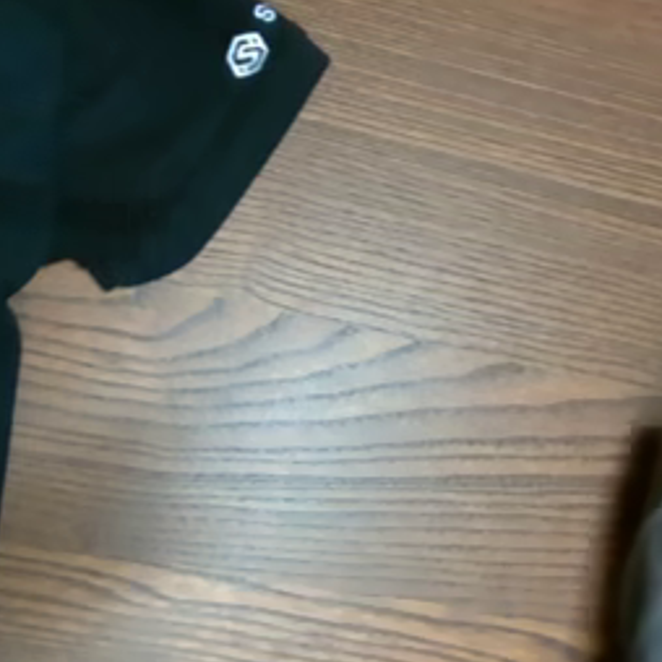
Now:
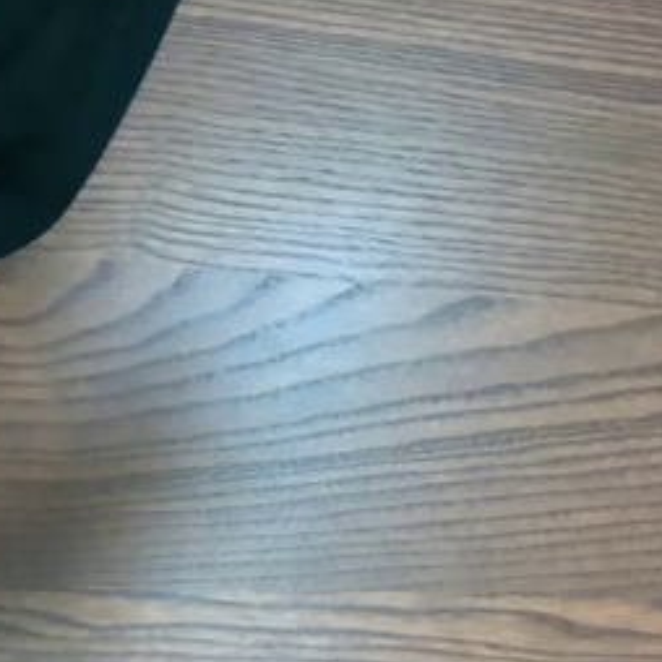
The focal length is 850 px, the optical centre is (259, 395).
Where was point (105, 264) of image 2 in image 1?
[219, 301]
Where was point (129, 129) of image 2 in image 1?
[251, 198]
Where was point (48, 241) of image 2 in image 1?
[178, 277]
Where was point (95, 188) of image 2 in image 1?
[219, 241]
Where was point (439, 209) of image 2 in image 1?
[486, 290]
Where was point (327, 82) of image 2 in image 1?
[407, 181]
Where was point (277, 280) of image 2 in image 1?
[353, 330]
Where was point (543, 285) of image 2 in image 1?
[565, 360]
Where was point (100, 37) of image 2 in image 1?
[239, 127]
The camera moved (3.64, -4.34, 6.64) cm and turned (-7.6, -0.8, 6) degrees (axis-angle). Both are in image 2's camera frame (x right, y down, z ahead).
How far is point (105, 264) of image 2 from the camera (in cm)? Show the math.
In image 1: (219, 301)
Lens distortion: small
With the camera's turn undone = (219, 301) rotated by (7.6, 0.8, -6) degrees = (214, 189)
Disparity in x = 214 − 105 = 109 px
Pixels from centre = 214 − 259 = -45 px
Depth = (focal length × move right − pixels from centre × move ahead) / disparity = (850 × 3.64 − (-45) × 6.64) / 109 = (3094 − (-298.8)) / 109 = 3392.8 / 109 = 31.1 cm
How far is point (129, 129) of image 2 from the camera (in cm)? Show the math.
In image 1: (251, 198)
Lens distortion: small
With the camera's turn undone = (251, 198) rotated by (7.6, 0.8, -6) degrees = (235, 76)
Disparity in x = 235 − 129 = 106 px
Pixels from centre = 235 − 259 = -24 px
Depth = (focal length × move right − pixels from centre × move ahead) / disparity = (850 × 3.64 − (-24) × 6.64) / 106 = (3094 − (-159.36)) / 106 = 3253.36 / 106 = 30.7 cm
